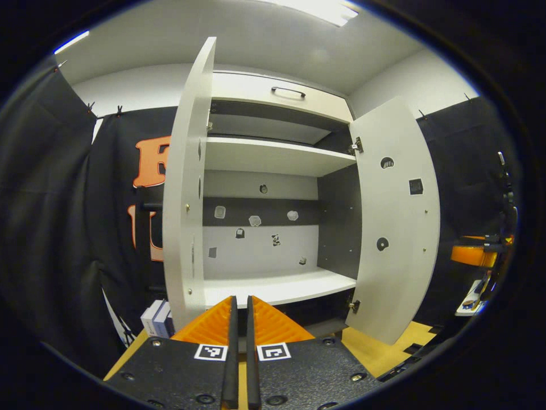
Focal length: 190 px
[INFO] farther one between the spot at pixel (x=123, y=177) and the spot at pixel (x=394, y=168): The spot at pixel (x=123, y=177).
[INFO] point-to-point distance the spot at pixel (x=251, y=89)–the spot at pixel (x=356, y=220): 0.578 meters.
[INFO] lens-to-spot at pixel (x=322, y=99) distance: 0.531 meters.
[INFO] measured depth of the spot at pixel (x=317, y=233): 0.827 meters.
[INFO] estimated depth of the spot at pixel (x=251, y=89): 0.446 meters.
